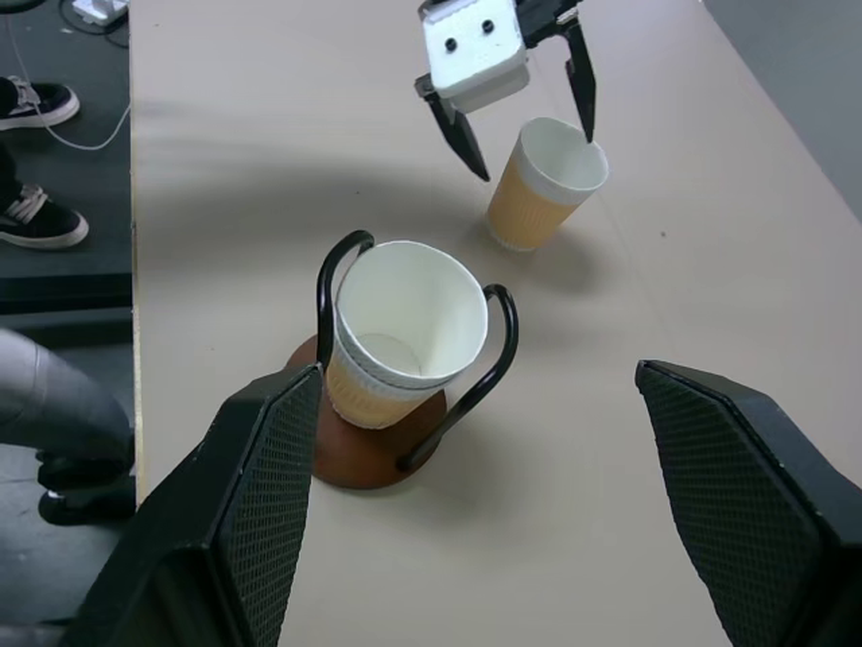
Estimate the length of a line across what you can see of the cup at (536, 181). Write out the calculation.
True size: about 6.1 cm
Edges: (511, 157), (569, 214)
Size in pixels = sqrt((569 - 511)^2 + (214 - 157)^2) = 81 px
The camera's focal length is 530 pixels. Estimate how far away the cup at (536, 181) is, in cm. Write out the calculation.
Depth = focal length * true size / size in pixels = 530 * 6.1 / 81 = 39.9 cm
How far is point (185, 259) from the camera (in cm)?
34.4
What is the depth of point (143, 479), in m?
0.28
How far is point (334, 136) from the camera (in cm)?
43.9
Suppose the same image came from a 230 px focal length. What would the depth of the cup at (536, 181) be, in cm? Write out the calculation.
Depth = focal length * true size / size in pixels = 230 * 6.1 / 81 = 17.3 cm
